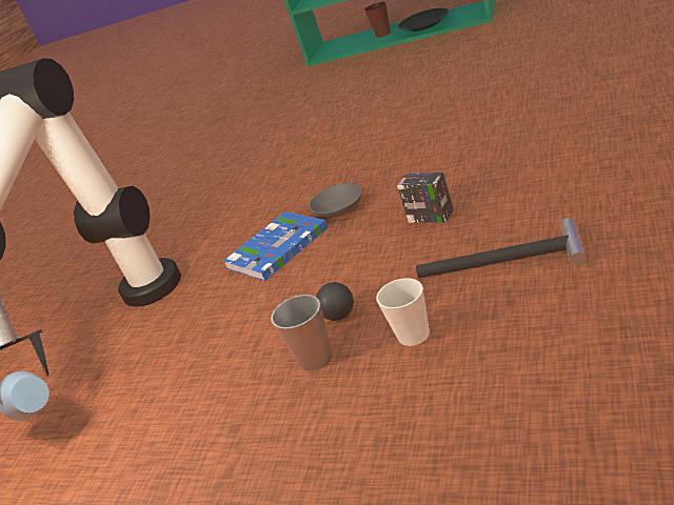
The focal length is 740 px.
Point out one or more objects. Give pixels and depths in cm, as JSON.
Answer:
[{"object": "box", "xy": [425, 198], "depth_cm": 148.7}, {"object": "cup", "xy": [405, 317], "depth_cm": 118.2}, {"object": "ball", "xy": [335, 301], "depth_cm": 130.2}]

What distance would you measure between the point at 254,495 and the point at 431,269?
518mm

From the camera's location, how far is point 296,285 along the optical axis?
1.485 metres

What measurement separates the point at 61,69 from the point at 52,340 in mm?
597

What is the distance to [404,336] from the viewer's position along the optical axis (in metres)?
1.212

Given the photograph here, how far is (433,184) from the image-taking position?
1.458m

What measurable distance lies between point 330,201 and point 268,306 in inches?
14.57

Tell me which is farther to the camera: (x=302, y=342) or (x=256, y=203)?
(x=256, y=203)

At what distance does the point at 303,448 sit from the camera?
1.109 meters

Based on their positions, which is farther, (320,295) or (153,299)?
(153,299)

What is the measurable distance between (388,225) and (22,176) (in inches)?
66.43

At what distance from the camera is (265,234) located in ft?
5.446

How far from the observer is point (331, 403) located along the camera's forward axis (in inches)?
46.11

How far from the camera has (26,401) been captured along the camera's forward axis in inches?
48.35

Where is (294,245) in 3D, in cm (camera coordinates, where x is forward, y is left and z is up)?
(157.7, 9.1, 1.5)

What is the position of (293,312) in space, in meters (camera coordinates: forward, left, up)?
(1.264, 0.075, -0.104)

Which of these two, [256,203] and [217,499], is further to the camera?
[256,203]

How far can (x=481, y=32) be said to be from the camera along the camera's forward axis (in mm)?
2360
